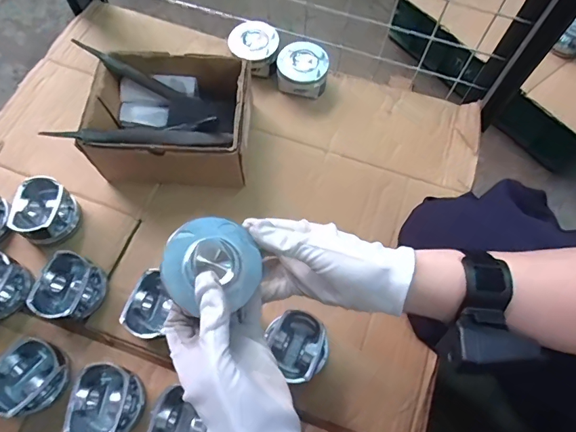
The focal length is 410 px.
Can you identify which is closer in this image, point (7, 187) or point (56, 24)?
point (7, 187)

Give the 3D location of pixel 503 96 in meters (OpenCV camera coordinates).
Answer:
(0.398, -0.221, 0.751)

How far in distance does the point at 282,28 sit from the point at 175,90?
0.19 meters

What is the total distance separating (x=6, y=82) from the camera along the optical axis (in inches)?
33.83

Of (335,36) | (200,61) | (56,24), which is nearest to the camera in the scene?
(200,61)

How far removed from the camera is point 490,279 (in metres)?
0.32

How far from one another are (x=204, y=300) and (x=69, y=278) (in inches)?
11.26

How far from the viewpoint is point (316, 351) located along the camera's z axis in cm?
44.1

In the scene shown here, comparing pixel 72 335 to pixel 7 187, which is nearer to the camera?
pixel 72 335

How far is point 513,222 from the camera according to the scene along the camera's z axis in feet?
1.41

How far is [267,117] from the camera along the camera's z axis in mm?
601

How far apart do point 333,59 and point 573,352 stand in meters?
0.50

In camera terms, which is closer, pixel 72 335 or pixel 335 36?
pixel 72 335

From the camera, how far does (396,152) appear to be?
592 mm

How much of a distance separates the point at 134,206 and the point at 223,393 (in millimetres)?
366

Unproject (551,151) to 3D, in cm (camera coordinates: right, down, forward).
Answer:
(51.0, -12.5, 78.7)

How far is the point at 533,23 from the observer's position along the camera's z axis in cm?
48.1

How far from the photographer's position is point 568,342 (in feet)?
1.11

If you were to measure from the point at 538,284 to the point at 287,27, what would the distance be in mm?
484

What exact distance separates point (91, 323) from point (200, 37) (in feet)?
1.53

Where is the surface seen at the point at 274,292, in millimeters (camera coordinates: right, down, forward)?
(-13, 73, 385)

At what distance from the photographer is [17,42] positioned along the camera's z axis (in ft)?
2.93

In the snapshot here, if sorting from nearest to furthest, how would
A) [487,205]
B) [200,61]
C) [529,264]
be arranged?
1. [529,264]
2. [487,205]
3. [200,61]
